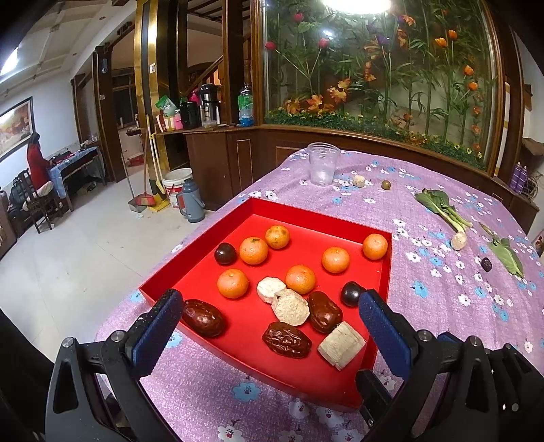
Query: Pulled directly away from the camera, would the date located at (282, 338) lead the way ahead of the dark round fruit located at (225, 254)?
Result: no
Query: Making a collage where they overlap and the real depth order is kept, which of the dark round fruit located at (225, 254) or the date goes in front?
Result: the date
